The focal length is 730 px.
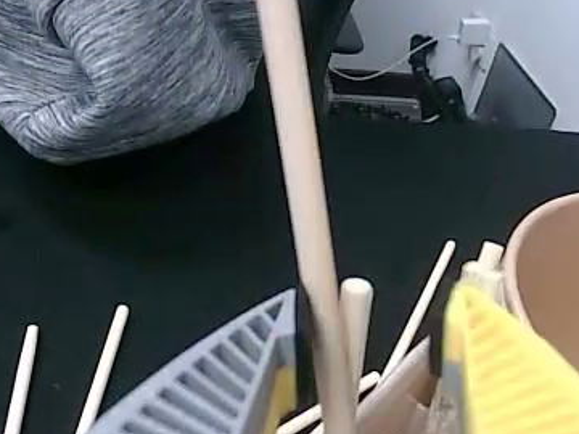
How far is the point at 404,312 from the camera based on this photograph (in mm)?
396

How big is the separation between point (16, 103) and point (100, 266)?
0.314 ft

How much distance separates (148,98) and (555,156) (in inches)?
12.31

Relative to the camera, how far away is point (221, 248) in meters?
0.411

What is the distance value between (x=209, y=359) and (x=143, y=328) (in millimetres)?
267

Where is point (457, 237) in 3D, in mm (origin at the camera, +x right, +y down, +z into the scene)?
(105, 13, 450)

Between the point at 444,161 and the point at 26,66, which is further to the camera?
the point at 444,161

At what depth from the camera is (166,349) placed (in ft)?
1.174

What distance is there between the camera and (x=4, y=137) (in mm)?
452

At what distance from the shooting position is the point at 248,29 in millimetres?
488

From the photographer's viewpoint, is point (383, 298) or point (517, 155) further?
point (517, 155)

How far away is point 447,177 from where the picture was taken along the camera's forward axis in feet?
1.626

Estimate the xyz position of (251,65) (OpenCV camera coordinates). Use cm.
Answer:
(-2.6, -10.5, 50.1)

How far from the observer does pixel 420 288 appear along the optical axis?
1.350ft

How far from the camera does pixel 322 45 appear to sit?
2.272 feet

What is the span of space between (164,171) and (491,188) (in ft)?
0.718
